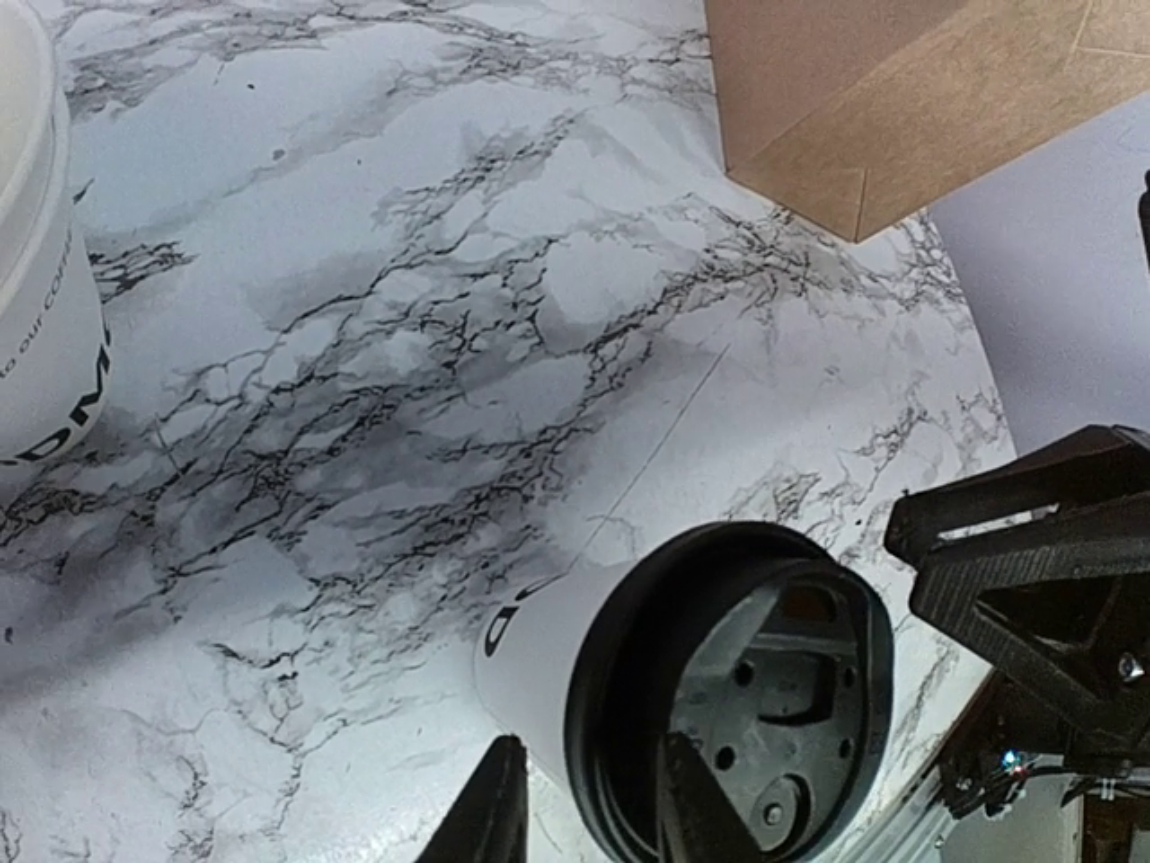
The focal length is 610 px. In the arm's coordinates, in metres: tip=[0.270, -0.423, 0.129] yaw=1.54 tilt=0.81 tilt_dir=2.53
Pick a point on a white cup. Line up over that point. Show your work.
White cup: pixel (65, 331)
Spot straight below the gripper: (555, 741)
Gap right in the picture: about -0.109 m
Gap up in the picture: about 0.080 m
Picture right, in the arm's axes = (cos(yaw), sin(yaw)) = (cos(1.54), sin(1.54)) = (0.031, 1.000)
Picture up, in the arm's axes = (-sin(yaw), cos(yaw)) = (-1.000, 0.031)
Move = gap right * picture right + gap up * picture up = -0.109 * (0.031, 1.000) + 0.080 * (-1.000, 0.031) = (-0.083, -0.107) m
Goal = tip + move = (0.270, -0.423) + (-0.083, -0.107) = (0.187, -0.530) m
Length of the move = sqrt((-0.083)^2 + (-0.107)^2) = 0.135 m
Lined up before the move (within 0.02 m)? 0.135 >= 0.02, so no
